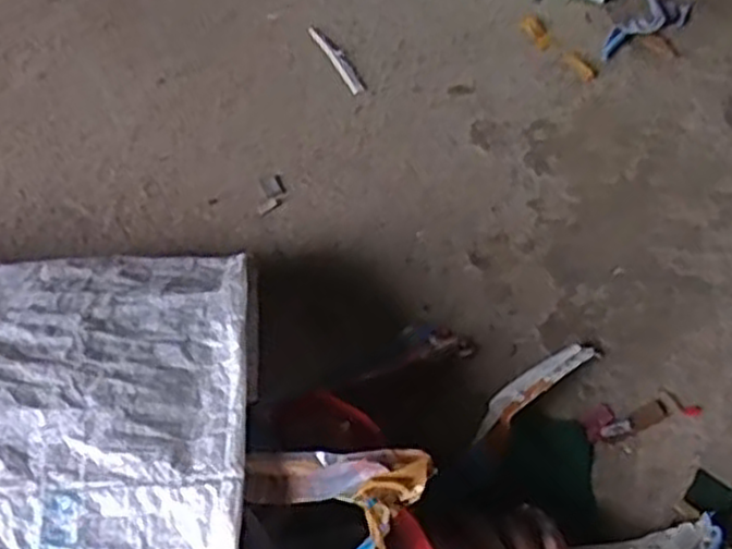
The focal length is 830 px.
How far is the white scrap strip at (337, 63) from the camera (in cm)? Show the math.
Opposite edges: (313, 26), (362, 94)
Physical span ≈ 7.7 cm
Span in pixels = sqrt((362 - 313)^2 + (94 - 26)^2) = 84 px
Distance = focal length * physical span / span in pixels = 830 * 7.7 / 84 = 76.1 cm
